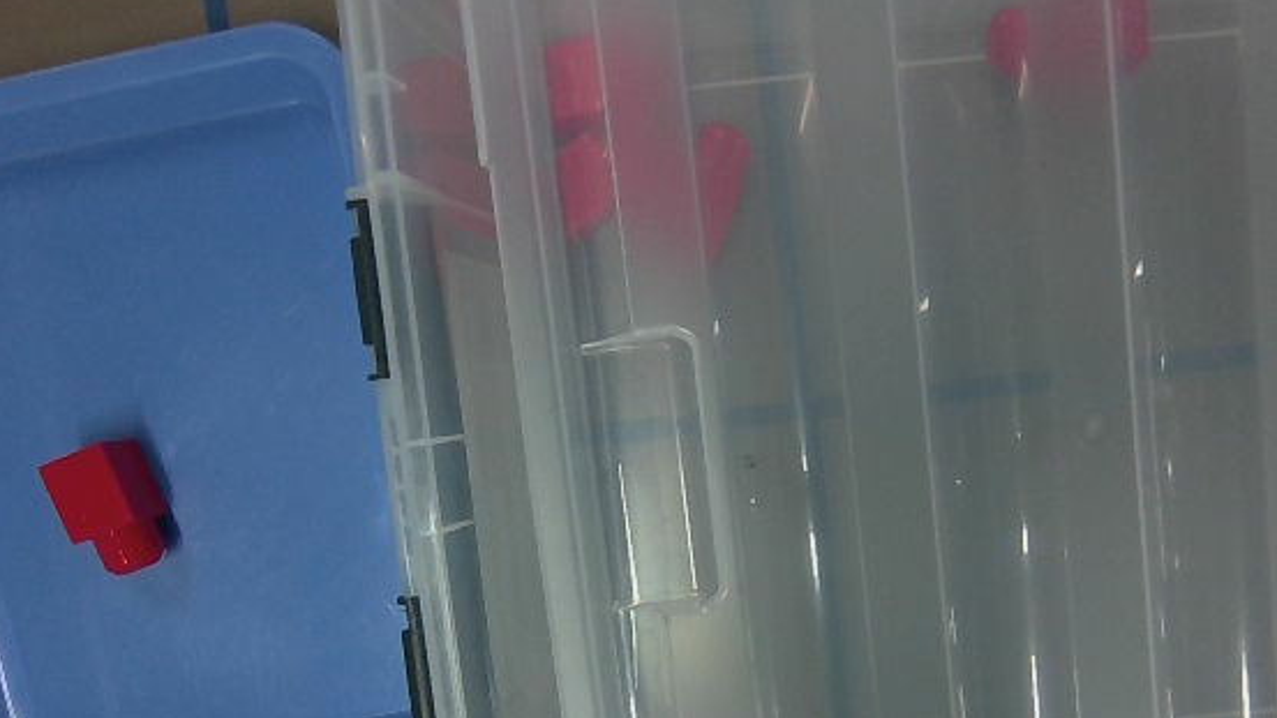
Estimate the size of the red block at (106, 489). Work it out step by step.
True size ≈ 5.8 cm
Edge pixels: (87, 447), (142, 569)
Size in the image = √((142 - 87)² + (569 - 447)²) = 134 px
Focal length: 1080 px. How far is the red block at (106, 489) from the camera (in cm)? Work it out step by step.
Depth = focal length × true size / size in the image = 1080 × 5.8 / 134 = 46.7 cm
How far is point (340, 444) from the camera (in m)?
0.48
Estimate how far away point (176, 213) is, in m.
0.47
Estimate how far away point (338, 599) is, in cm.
49.5
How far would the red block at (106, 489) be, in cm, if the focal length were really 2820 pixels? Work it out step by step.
Depth = focal length × true size / size in the image = 2820 × 5.8 / 134 = 122.1 cm
